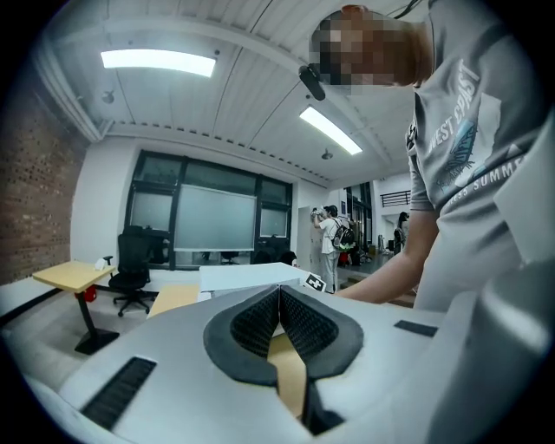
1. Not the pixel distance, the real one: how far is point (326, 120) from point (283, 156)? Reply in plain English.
Just about 5.5 feet.
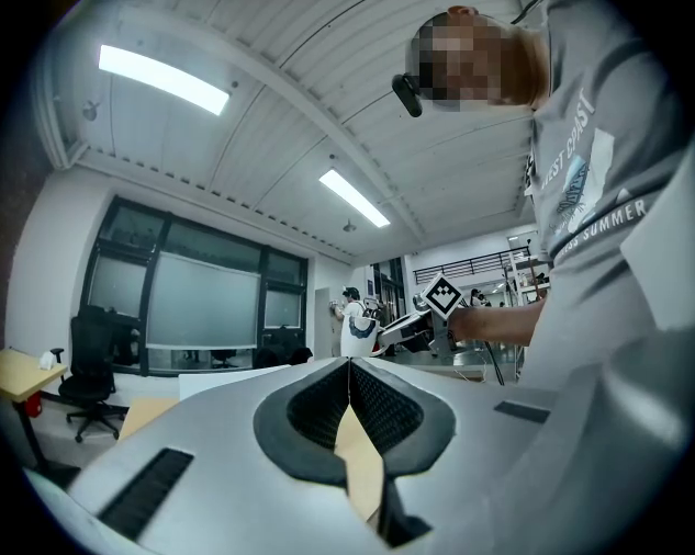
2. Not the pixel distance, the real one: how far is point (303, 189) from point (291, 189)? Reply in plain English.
Just about 0.6 feet.
